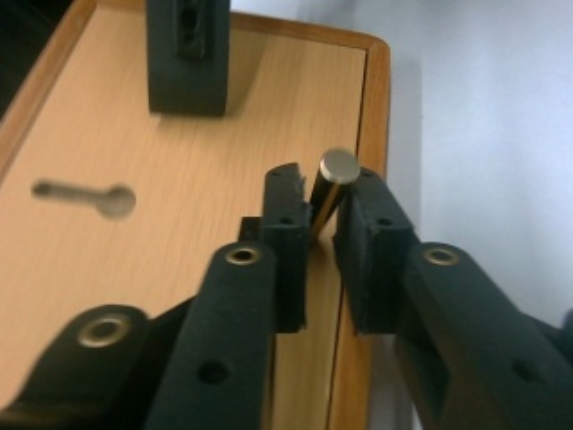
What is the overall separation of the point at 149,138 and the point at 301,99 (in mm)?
50

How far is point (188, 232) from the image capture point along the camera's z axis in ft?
0.353

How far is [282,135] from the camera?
0.122 metres

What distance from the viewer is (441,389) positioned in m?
0.061

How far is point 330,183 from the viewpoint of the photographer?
86mm

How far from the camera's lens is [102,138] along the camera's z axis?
11.6 centimetres

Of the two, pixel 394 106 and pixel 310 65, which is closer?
pixel 310 65

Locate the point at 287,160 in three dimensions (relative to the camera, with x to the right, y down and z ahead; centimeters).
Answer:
(0.0, -1.7, 11.8)

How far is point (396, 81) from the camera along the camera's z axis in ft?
0.534

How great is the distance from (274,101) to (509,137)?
0.077m

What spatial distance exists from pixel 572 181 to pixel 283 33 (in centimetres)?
10.5

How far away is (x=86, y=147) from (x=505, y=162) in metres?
0.127

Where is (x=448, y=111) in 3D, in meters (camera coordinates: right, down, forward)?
(0.060, -0.038, 0.141)

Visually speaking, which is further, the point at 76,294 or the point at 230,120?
the point at 230,120

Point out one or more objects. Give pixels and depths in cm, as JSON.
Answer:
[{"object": "brass pin", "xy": [326, 190], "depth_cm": 8.9}]

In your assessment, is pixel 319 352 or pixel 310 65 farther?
pixel 310 65

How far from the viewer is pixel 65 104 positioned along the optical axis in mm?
120

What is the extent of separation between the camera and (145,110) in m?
0.122
